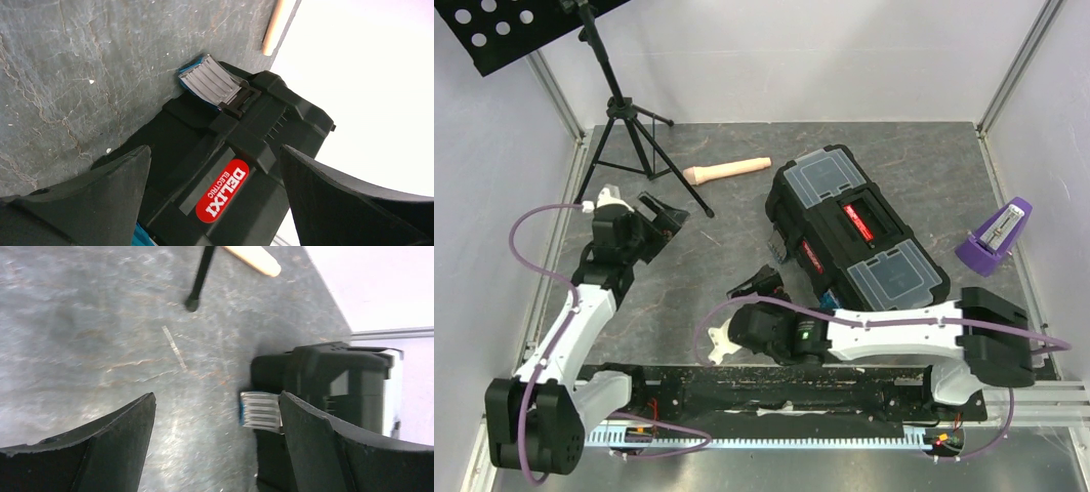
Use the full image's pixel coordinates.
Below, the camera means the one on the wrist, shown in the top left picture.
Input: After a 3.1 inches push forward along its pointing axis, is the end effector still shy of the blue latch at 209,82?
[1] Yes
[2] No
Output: 1
